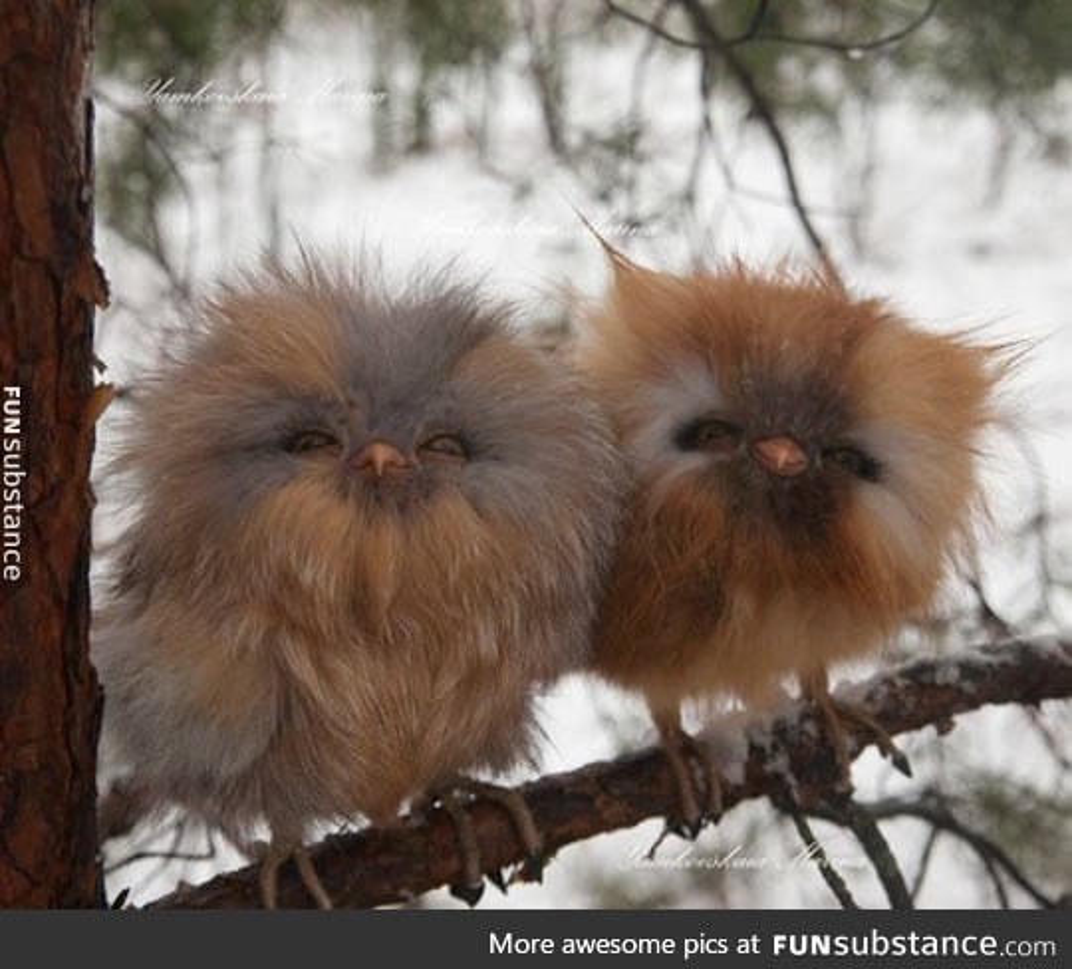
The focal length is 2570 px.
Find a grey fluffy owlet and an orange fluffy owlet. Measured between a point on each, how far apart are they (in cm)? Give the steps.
Grey fluffy owlet: at (348, 549), depth ≈ 66.0 cm
Orange fluffy owlet: at (775, 485), depth ≈ 70.3 cm
Difference across the image ≈ 11.5 cm
Depth difference = 70.3 − 66.0 = 4.3 cm
Total distance = √(difference across the image² + depth difference²) = √(11.5² + 4.3²) = 12.3 cm
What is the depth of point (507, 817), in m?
0.727
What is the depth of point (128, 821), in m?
0.750
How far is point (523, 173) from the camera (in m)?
0.830
